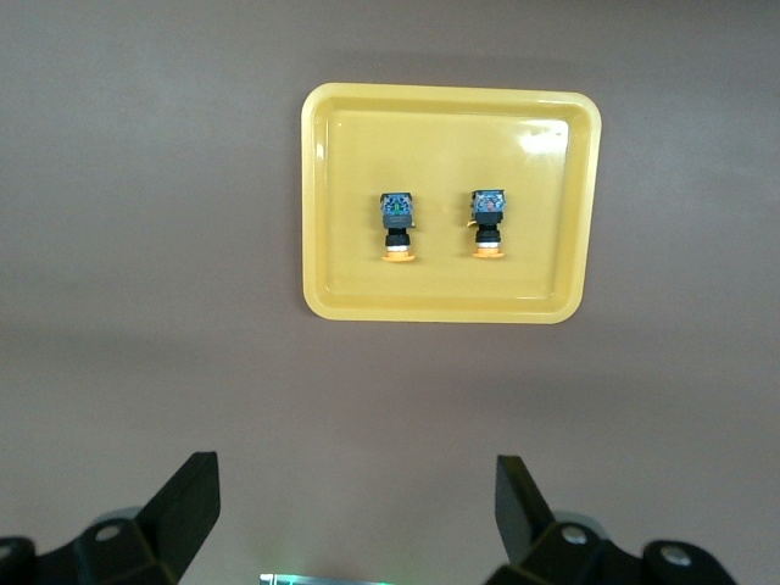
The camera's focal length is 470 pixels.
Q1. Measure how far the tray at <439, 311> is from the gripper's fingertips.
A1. ~16.2 inches

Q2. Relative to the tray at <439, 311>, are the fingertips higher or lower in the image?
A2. lower

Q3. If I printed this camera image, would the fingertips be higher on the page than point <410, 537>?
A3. yes

